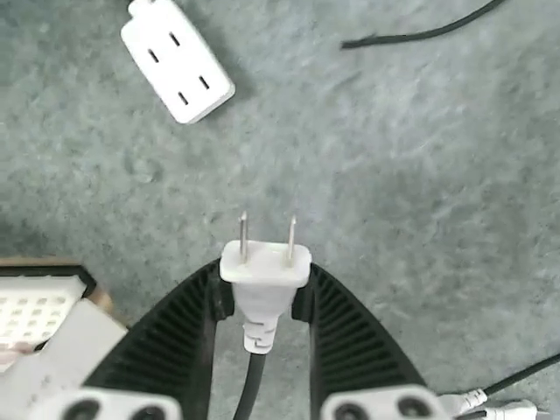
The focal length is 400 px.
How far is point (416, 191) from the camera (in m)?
0.23
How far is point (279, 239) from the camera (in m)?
0.23
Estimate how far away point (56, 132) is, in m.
0.20
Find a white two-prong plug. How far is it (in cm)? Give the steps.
Position in the image: (265, 262)
Edges: (222, 258), (293, 296)
Apparent span = √((293 - 222)² + (296 - 258)²) = 81 px
Physical span ≈ 2.6 cm
Depth = focal length × physical span / apparent span = 400 × 2.6 / 81 = 12.8 cm
